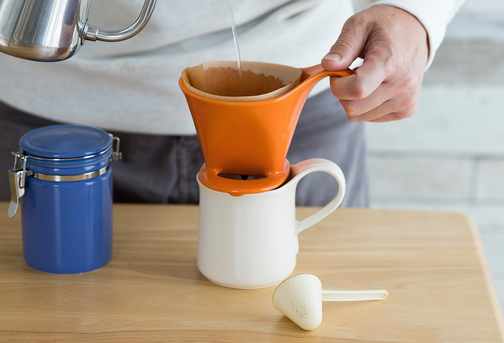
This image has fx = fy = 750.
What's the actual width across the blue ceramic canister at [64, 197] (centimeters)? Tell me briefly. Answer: I'd put it at 8.9 cm.
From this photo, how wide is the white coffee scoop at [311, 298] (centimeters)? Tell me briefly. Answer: I'd put it at 4.4 cm.
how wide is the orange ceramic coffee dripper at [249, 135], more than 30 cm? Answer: Nope
